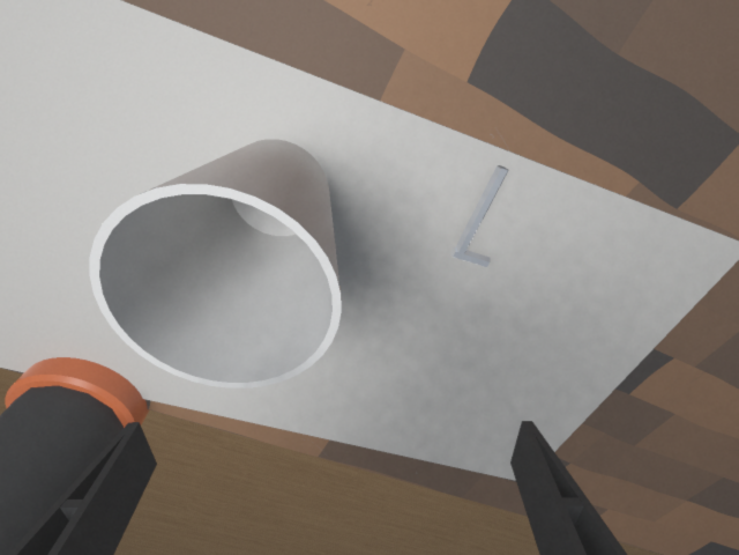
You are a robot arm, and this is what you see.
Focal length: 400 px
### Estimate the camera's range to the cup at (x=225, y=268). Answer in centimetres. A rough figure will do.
roughly 20 cm

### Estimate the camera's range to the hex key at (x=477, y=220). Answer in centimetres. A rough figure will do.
roughly 23 cm

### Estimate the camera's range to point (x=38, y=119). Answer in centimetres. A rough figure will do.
roughly 21 cm

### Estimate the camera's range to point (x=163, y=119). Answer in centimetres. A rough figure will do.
roughly 21 cm

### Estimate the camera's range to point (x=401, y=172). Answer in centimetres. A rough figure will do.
roughly 22 cm

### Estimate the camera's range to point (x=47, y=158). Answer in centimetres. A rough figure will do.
roughly 22 cm

